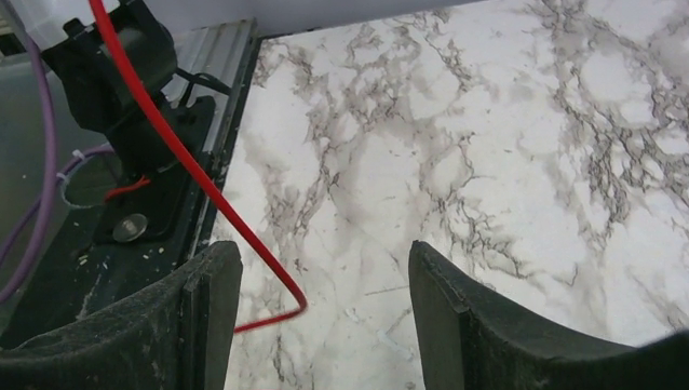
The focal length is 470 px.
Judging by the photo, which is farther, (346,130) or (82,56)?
(346,130)

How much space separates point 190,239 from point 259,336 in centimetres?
11.7

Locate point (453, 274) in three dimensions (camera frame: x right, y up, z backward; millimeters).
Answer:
(25, -19, -110)

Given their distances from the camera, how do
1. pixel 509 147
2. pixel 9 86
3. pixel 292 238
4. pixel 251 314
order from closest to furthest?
1. pixel 251 314
2. pixel 292 238
3. pixel 509 147
4. pixel 9 86

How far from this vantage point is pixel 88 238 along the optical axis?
1.297 feet

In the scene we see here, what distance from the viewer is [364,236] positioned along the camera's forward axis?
346 mm

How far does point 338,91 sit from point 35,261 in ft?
1.05

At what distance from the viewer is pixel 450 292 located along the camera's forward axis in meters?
0.10

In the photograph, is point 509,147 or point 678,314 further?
point 509,147

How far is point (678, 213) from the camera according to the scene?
308 millimetres

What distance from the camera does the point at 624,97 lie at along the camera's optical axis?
0.40 metres

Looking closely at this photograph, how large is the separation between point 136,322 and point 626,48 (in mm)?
503

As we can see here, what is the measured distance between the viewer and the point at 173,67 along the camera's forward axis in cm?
37.8

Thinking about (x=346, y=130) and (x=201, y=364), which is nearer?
(x=201, y=364)

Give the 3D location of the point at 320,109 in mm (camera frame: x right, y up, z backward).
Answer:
(-24, 86, -469)

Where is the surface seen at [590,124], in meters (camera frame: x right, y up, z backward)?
(0.201, 0.057, -0.383)

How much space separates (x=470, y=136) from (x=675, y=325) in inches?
7.90

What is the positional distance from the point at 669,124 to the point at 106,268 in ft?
1.50

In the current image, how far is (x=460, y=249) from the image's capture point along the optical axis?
12.67 inches

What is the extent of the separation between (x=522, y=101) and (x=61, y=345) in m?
0.42

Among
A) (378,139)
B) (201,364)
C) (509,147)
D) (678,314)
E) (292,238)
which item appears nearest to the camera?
(201,364)

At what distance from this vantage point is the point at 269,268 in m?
0.34

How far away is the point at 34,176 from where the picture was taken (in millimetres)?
479
